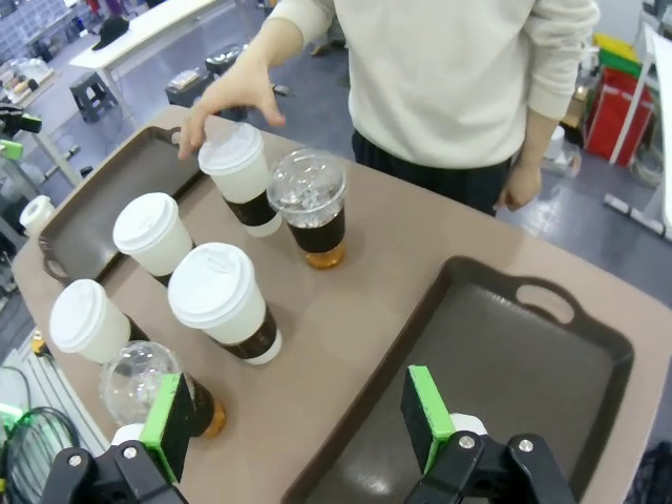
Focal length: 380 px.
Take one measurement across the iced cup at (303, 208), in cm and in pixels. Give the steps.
True size ≈ 8.0 cm
Edge pixels: (275, 208), (343, 209)
Apparent size = √((343 - 275)² + (209 - 208)²) = 68 px
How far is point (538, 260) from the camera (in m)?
0.482
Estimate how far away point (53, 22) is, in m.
3.861
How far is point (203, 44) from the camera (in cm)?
330.1
